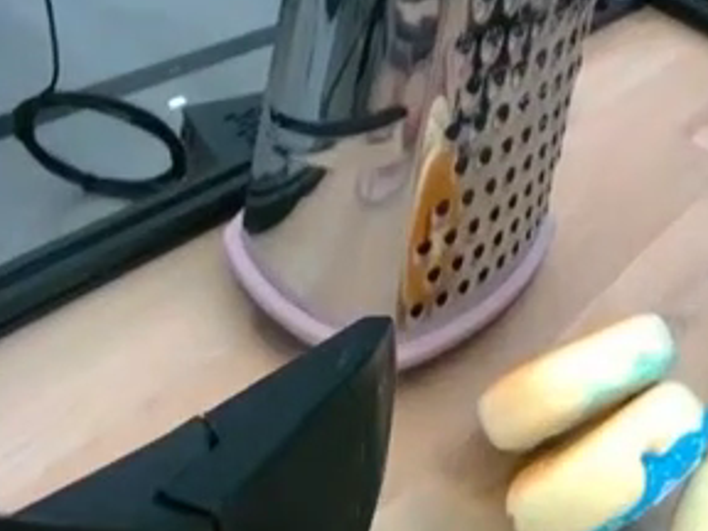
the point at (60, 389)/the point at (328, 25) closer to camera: The point at (328, 25).
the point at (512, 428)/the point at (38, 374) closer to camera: The point at (512, 428).
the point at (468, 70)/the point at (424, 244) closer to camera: The point at (468, 70).
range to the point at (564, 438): 30 centimetres.
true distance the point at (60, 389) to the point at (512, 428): 18 centimetres.
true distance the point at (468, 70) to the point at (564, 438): 14 centimetres.
